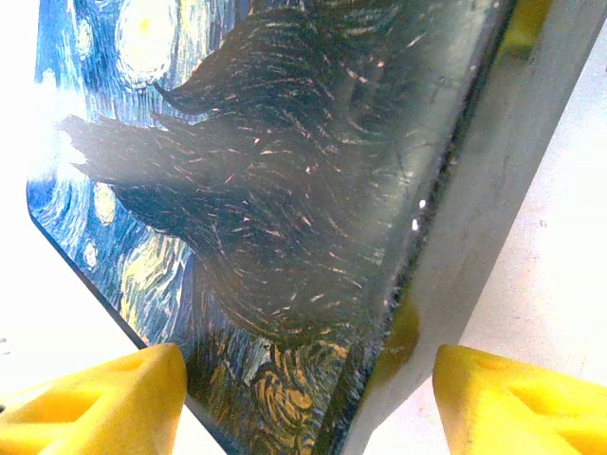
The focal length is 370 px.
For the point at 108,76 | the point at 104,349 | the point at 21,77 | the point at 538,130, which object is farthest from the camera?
the point at 21,77

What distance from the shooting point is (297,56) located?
0.222 feet

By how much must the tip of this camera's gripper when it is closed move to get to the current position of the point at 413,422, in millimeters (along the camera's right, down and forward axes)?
(42, 42, 53)

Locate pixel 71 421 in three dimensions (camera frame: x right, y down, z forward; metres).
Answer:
(-0.045, 0.037, 0.071)

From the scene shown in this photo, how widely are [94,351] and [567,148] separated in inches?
15.10

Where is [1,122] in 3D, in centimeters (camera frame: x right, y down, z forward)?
(-32.1, -11.1, 39.2)

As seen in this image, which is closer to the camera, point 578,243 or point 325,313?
point 325,313

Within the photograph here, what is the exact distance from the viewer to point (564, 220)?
11.4 centimetres

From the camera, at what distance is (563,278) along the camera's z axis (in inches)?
4.51

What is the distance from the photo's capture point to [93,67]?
4.65 inches

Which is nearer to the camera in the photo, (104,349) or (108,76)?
(108,76)

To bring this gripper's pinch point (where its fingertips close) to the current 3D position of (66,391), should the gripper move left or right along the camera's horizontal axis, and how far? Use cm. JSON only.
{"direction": "left", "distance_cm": 4.7}

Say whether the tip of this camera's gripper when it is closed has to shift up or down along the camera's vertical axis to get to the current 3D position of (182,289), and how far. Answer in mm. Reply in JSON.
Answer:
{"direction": "up", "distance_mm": 19}

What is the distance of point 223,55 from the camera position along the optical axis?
0.263 ft

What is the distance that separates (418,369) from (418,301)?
35 mm

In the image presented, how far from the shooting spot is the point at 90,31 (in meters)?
0.117

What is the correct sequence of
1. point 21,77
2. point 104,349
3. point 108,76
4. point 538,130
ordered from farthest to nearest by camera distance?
1. point 21,77
2. point 104,349
3. point 108,76
4. point 538,130

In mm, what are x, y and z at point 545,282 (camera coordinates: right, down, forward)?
(77, 18, 118)

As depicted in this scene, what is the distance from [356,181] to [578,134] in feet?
0.297

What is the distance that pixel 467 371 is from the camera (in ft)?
0.251

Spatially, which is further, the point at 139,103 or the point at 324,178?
the point at 139,103

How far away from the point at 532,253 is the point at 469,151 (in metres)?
0.082

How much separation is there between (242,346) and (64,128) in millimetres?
111

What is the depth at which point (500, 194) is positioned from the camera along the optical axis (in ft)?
0.287

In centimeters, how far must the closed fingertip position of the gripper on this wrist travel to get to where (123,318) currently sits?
6.2

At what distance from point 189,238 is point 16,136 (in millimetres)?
441

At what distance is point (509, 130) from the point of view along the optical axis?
0.232ft
